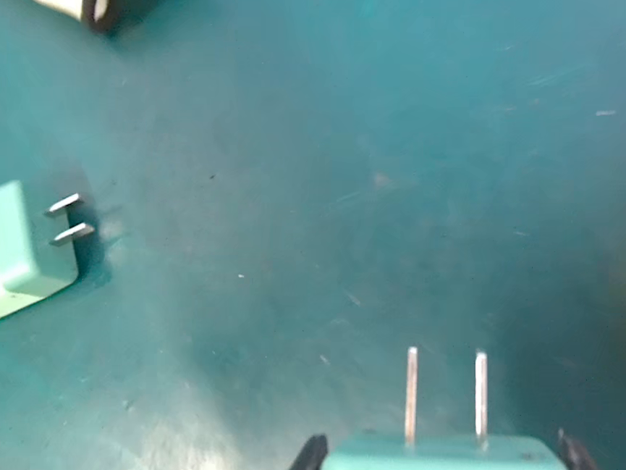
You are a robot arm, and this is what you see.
depth of the point at 548,103
Give it in cm. Number only.
20.7
Work out how far the point at 142,99 is from the camera's viewpoint. Give it in cm. Number only.
25.9
Say the depth of the point at 171,206. Give it in cm. Number only.
23.9
Tell me the distance from the camera to the point at 581,154. Give it in cm. Number only.
19.7
Can you estimate how far the point at 581,154 is from the point at 548,103? Give it in cm. Number only.
2.8
If you stretched a string from the point at 142,99 straight to the point at 250,300, how long would it be? Give it in cm. Number only.
11.1
